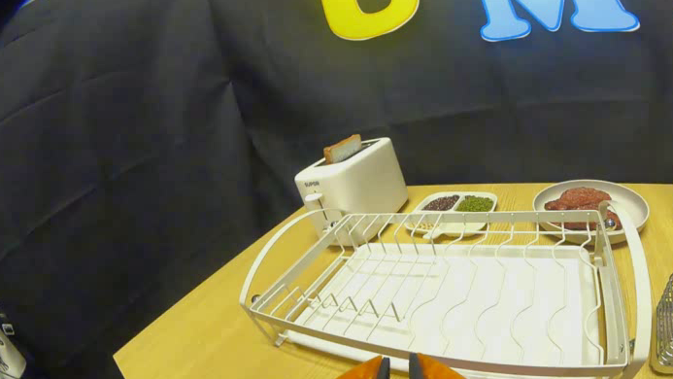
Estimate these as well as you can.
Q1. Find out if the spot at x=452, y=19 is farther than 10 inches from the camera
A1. Yep.

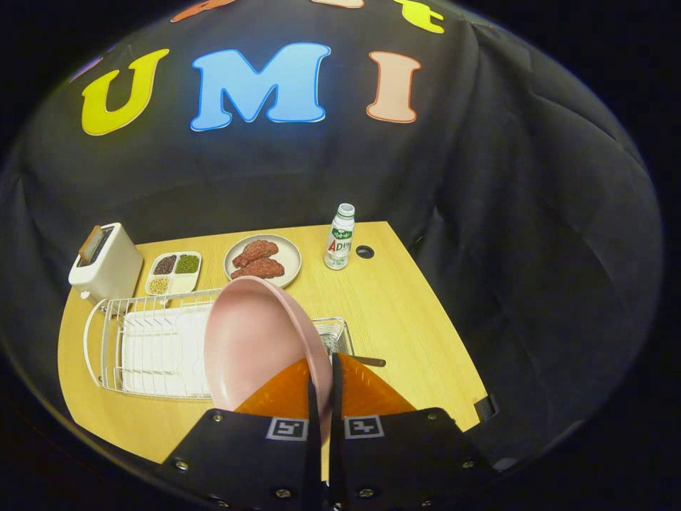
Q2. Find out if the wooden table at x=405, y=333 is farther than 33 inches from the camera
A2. Nope.

